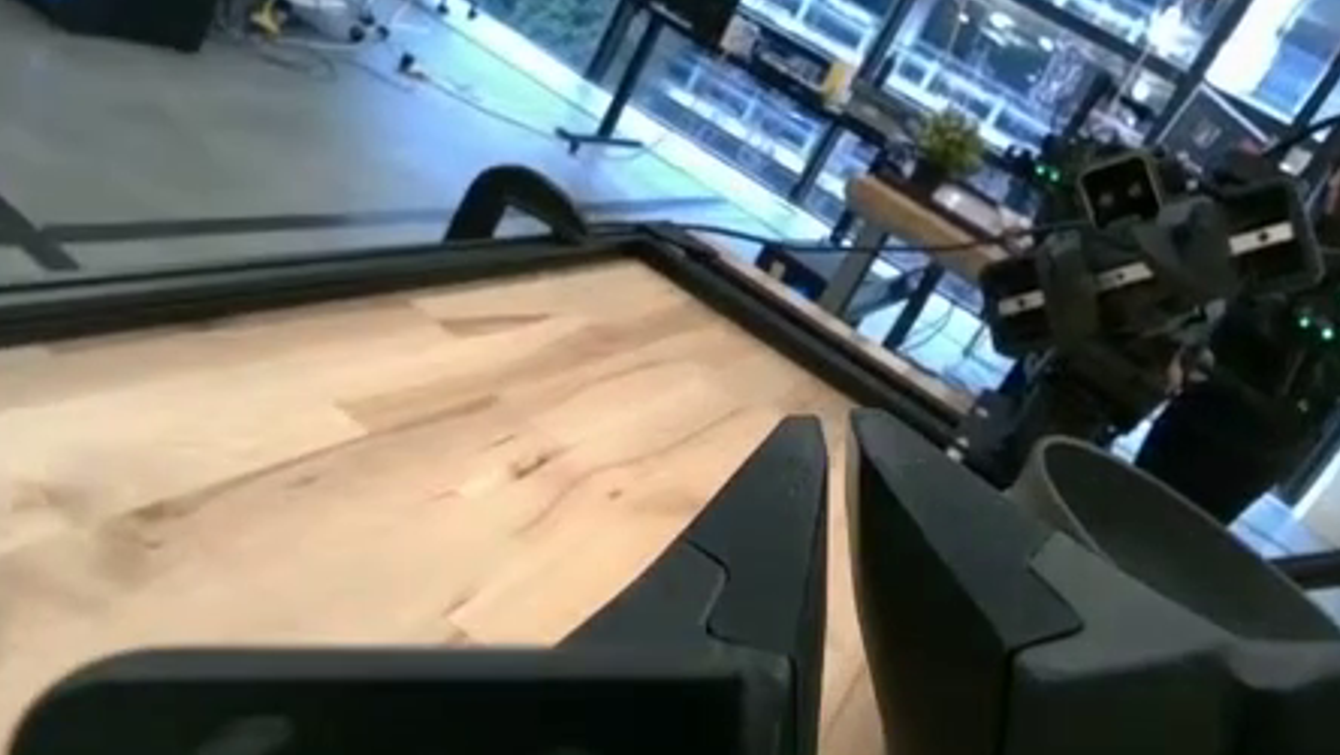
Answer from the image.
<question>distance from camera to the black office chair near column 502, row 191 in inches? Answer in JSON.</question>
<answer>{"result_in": 29.0}</answer>
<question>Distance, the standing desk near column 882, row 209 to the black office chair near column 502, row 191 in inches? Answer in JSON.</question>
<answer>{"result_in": 54.1}</answer>
